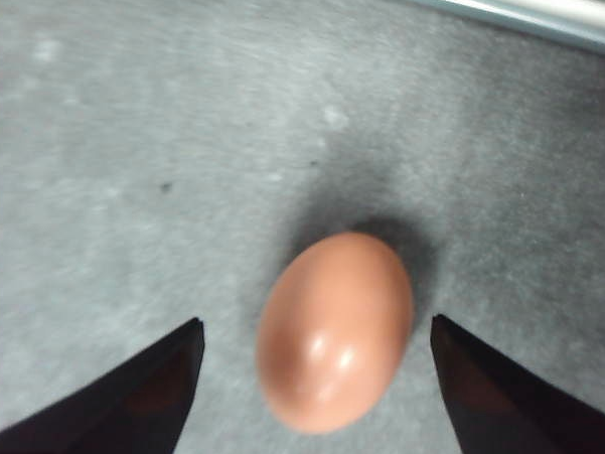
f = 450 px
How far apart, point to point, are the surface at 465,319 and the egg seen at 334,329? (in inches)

A straight line from the surface at 465,319 to the egg seen at 334,329 would be 2.1 in long.

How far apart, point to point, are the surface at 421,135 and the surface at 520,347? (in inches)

A straight line from the surface at 421,135 to the surface at 520,347 would be 3.1 in long.

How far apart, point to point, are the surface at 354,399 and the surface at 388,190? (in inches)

A straight line from the surface at 354,399 to the surface at 388,190 would be 2.8 in long.

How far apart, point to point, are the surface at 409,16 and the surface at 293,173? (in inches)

A straight line from the surface at 409,16 to the surface at 293,173 would be 2.8 in long.

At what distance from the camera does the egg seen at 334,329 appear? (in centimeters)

The range from the camera to the egg seen at 334,329 is 12.0 cm.

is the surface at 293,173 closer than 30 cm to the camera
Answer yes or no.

Yes

